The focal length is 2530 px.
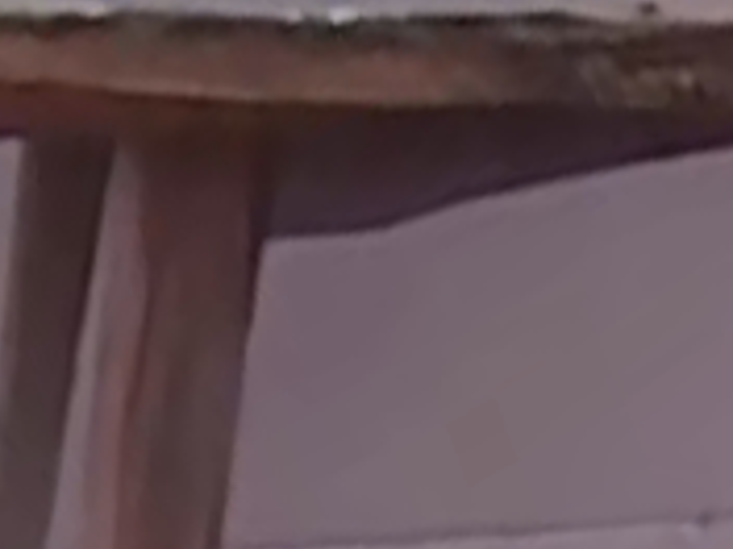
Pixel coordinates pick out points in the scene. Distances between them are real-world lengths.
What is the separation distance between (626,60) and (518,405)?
3.746ft

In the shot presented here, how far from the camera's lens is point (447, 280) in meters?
1.592

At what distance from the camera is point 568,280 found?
5.503ft

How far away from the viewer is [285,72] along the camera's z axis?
0.627 m

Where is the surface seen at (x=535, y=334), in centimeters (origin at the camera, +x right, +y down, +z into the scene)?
(11.1, 4.0, 169.1)

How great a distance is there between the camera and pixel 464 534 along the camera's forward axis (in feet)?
5.955

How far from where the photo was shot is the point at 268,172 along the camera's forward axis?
0.831 metres

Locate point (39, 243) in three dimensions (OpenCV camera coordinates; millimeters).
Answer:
(-173, -17, 1333)

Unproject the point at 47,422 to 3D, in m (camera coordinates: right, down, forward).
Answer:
(-0.181, 0.084, 1.429)

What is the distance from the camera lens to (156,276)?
0.834 meters

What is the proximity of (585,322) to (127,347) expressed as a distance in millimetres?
905

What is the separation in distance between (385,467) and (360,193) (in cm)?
86.0

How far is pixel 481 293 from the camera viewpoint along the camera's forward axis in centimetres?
162.6

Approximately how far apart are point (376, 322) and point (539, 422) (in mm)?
225

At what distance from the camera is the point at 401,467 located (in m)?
1.696

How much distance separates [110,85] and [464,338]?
101.6 cm

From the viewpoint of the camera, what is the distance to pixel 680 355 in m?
1.790

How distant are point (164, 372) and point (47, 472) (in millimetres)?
613
